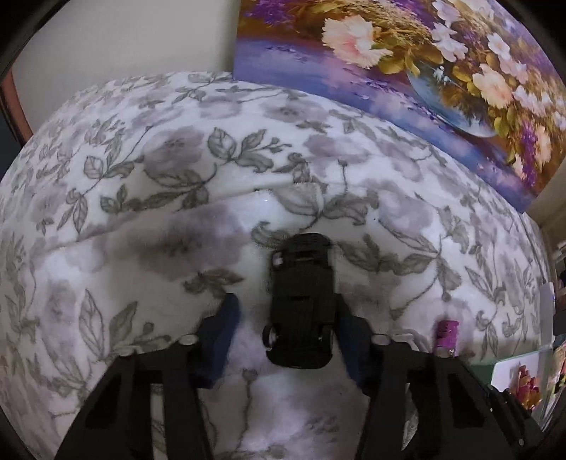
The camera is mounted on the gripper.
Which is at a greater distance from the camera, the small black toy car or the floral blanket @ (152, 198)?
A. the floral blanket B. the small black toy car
A. the floral blanket
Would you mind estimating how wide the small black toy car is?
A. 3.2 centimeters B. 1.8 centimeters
A. 3.2 centimeters
